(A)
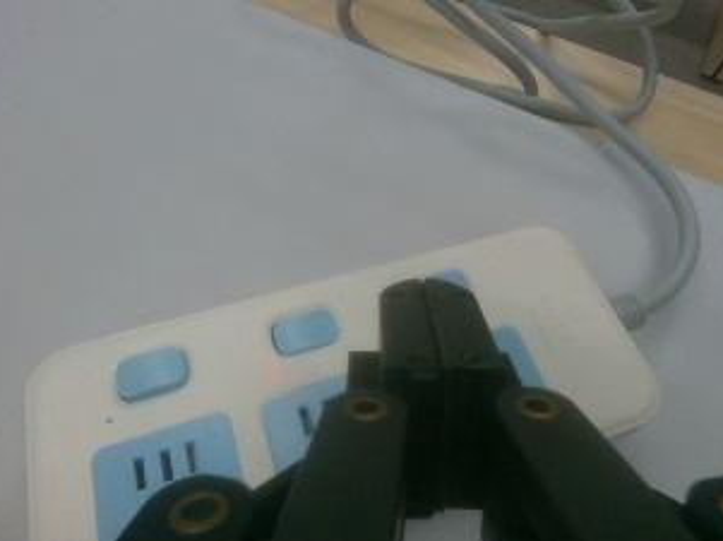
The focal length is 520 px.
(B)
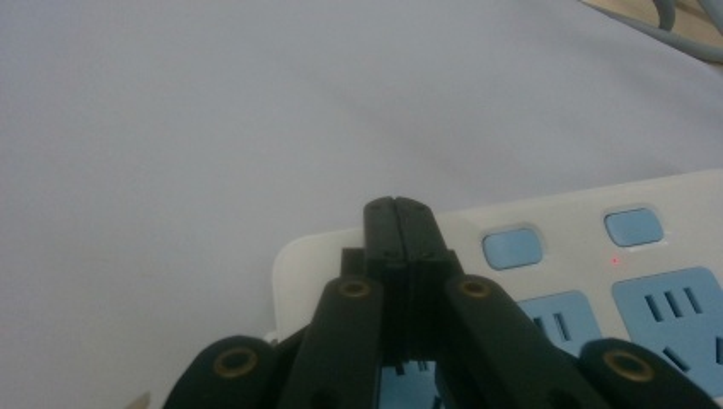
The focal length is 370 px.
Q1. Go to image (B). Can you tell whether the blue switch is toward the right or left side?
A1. Right

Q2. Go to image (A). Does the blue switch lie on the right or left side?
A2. Left

